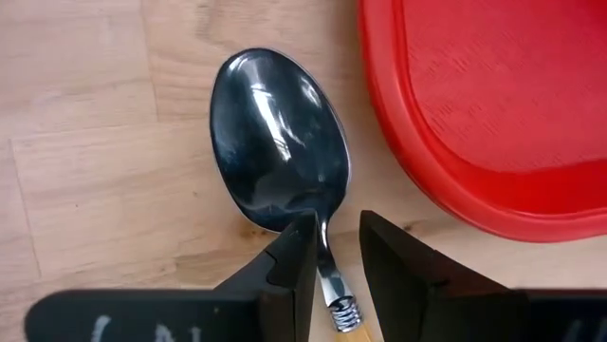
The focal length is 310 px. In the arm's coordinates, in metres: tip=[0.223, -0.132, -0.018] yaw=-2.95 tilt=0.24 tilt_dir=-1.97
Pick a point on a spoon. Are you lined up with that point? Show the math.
Spoon: pixel (283, 166)
Going straight down, the gripper lands at: (333, 226)
Offset right in the picture ≈ -0.018 m
Offset up in the picture ≈ 0.022 m
Picture right, in the arm's axes = (cos(yaw), sin(yaw)) = (cos(-2.95), sin(-2.95)) = (-0.982, -0.190)
Picture up, in the arm's axes = (-sin(yaw), cos(yaw)) = (0.190, -0.982)
Move = offset right × picture right + offset up × picture up = -0.018 × (-0.982, -0.190) + 0.022 × (0.190, -0.982) = (0.022, -0.018) m
Goal = tip + move = (0.223, -0.132) + (0.022, -0.018) = (0.245, -0.150) m
Distance to move = √(0.022² + (-0.018)²) = 0.028 m
Lined up (within 0.02 m)? 0.028 ≥ 0.02, so no
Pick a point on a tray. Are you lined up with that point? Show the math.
Tray: pixel (493, 104)
Going straight down, the gripper lands at: (333, 226)
Offset right in the picture ≈ 0.057 m
Offset up in the picture ≈ 0.043 m
Picture right, in the arm's axes = (cos(yaw), sin(yaw)) = (cos(-2.95), sin(-2.95)) = (-0.982, -0.190)
Picture up, in the arm's axes = (-sin(yaw), cos(yaw)) = (0.190, -0.982)
Move = offset right × picture right + offset up × picture up = 0.057 × (-0.982, -0.190) + 0.043 × (0.190, -0.982) = (-0.048, -0.053) m
Goal = tip + move = (0.223, -0.132) + (-0.048, -0.053) = (0.175, -0.185) m
Distance to move = √((-0.048)² + (-0.053)²) = 0.072 m
Lined up (within 0.02 m)? 0.072 ≥ 0.02, so no
